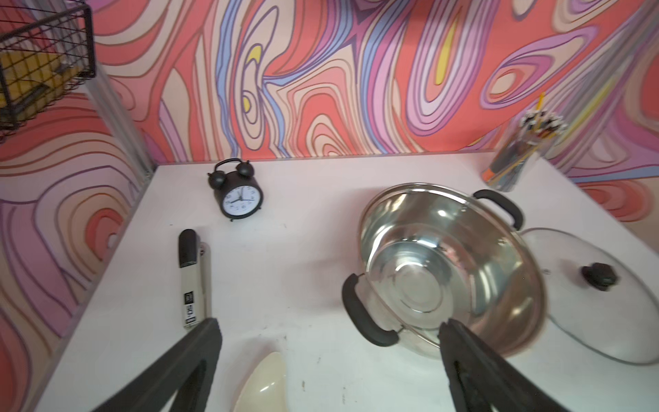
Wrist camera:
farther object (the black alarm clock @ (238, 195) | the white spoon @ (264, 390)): black alarm clock
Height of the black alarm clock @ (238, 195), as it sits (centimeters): 9
